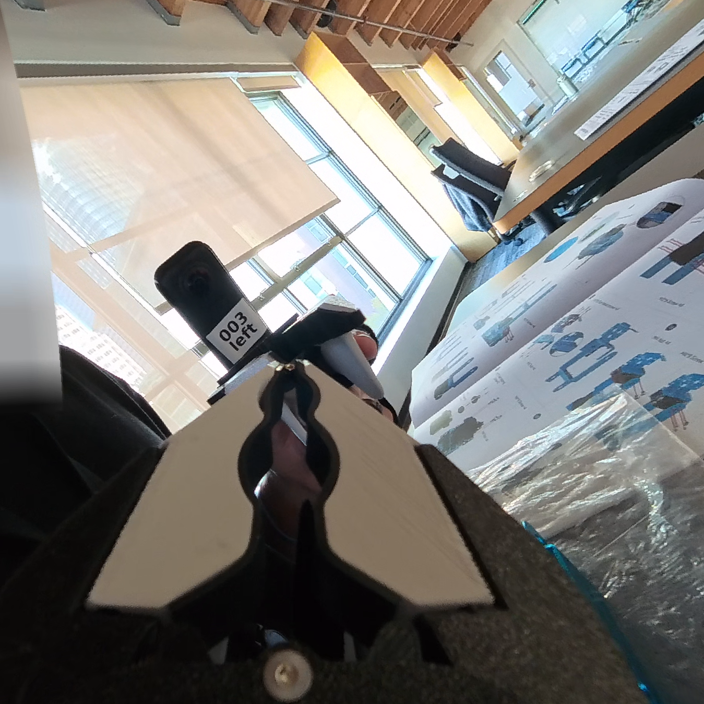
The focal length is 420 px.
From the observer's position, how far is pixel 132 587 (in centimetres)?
5.7

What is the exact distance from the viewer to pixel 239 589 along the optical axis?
0.208ft

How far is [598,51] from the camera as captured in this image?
572.5cm

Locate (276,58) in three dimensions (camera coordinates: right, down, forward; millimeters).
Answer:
(-783, -2727, 4361)

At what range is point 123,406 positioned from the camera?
0.307m

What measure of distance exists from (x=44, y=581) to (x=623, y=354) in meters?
0.317

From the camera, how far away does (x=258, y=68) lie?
393.6cm

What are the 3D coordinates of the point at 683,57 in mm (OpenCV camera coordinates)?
(563, -497, 913)

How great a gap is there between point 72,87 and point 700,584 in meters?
3.194

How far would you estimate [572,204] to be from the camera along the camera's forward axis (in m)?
1.359

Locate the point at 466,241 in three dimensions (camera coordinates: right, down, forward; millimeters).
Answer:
(1142, -1100, 4918)

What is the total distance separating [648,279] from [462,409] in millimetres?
153

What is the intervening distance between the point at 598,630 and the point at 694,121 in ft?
3.570

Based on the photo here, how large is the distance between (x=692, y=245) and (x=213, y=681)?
38.4 cm

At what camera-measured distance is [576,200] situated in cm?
134.4

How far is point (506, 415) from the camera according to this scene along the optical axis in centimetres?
32.4

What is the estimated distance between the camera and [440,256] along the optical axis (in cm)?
495.5

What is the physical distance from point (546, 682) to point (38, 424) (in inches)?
10.90
